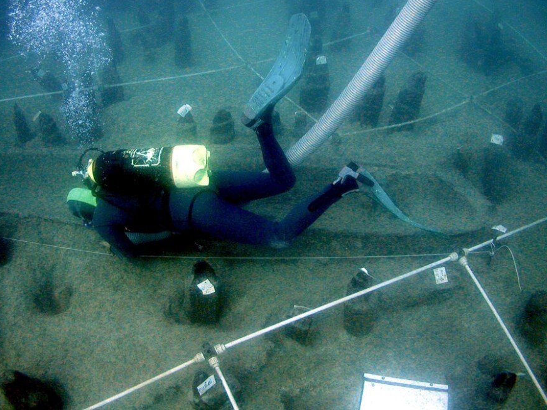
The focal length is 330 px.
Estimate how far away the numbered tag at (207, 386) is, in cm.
264.3
